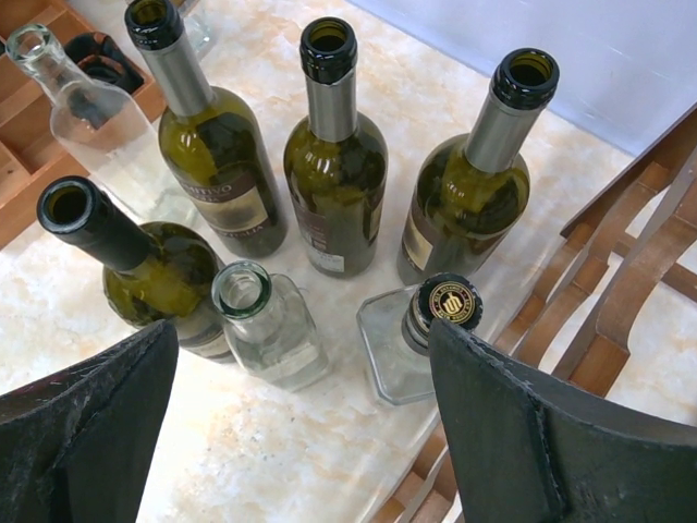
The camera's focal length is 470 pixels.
Measured at the fingertips, my distance to the rack located at (664,246) is 18.9cm.
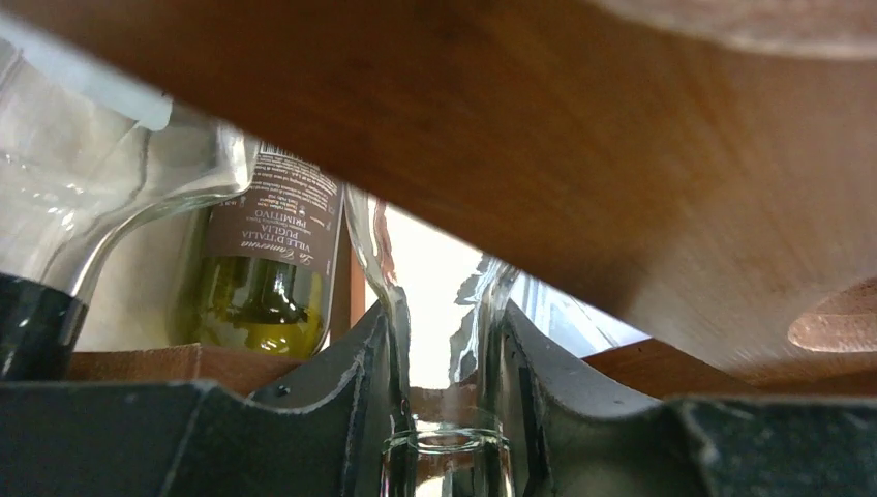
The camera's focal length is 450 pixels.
Measured at the fingertips, my distance to the black cap located at (41,322) is 10.2cm.
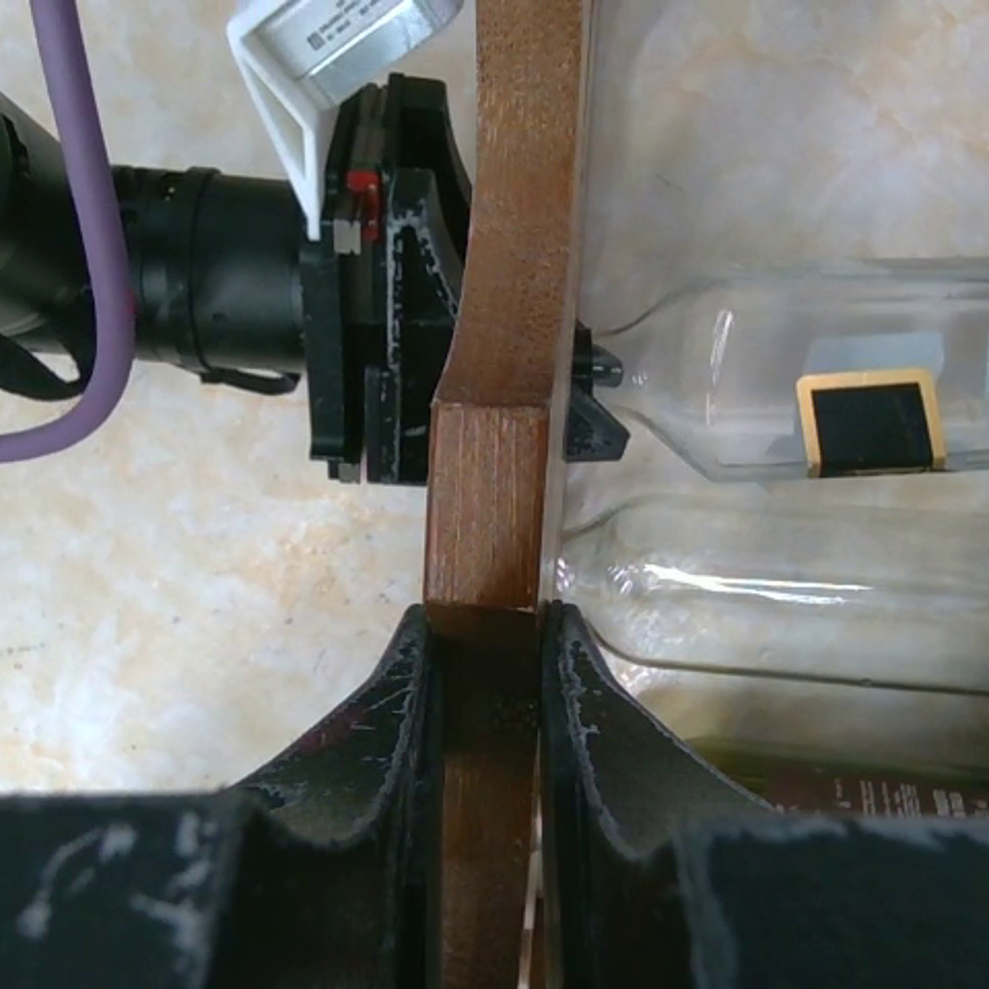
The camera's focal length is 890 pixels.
Measured at the fingertips, my distance to the dark labelled bottle located at (932,794) is 24.6cm.
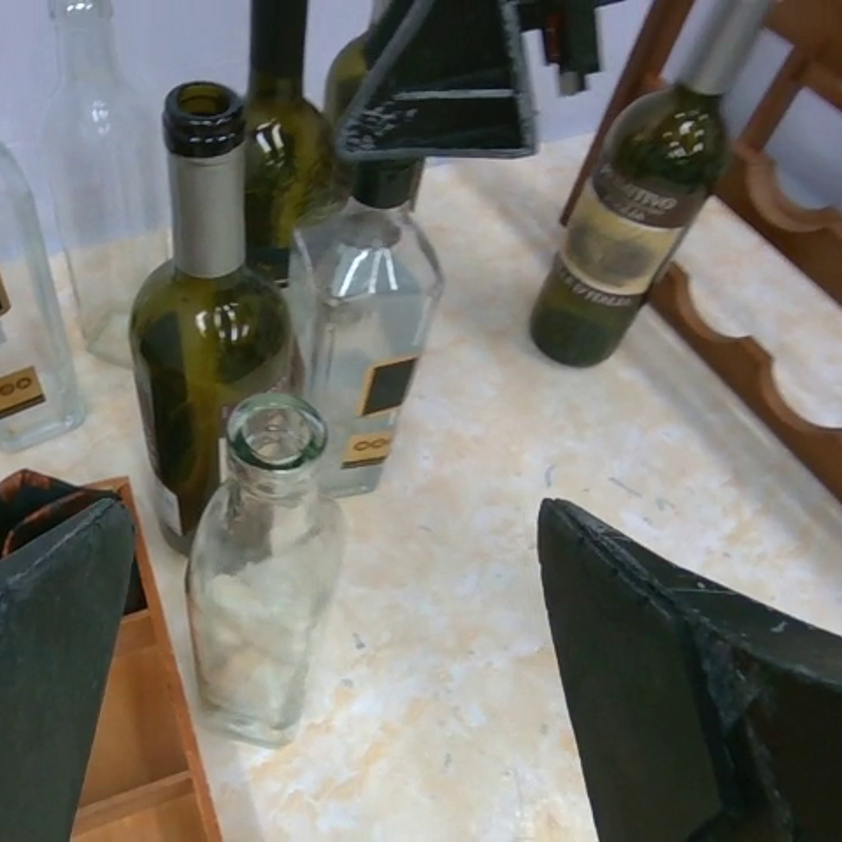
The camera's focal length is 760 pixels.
Measured at the fingertips, my distance to the green wine bottle located at (630,230) is 41.4cm.
